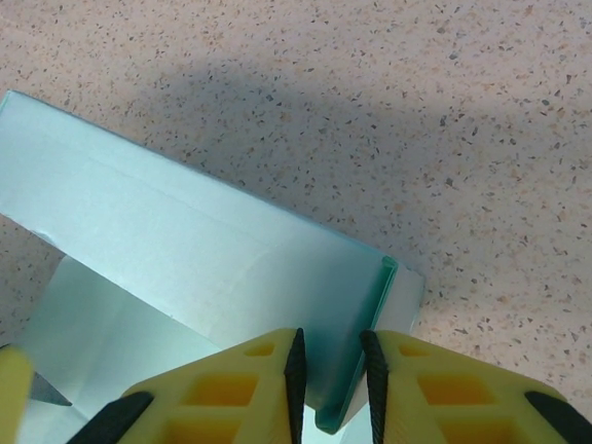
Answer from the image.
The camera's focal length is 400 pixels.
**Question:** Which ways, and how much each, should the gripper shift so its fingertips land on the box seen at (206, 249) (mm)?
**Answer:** left 35; up 12; forward 24

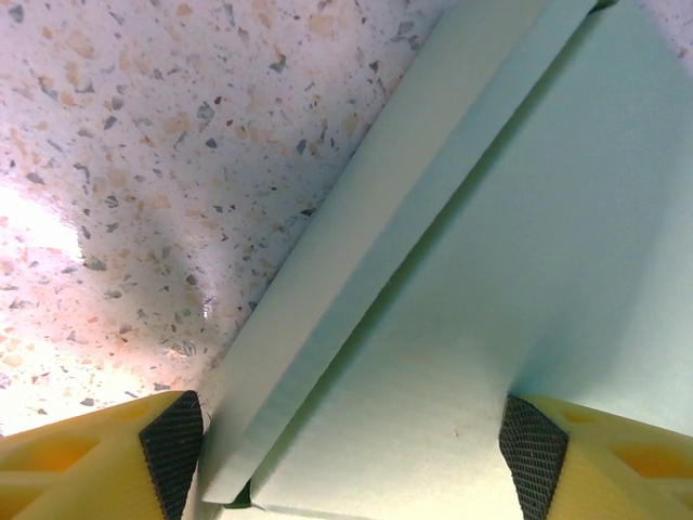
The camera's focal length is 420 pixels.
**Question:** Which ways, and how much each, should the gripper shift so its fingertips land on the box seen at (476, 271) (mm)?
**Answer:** right 22; up 37; back 1

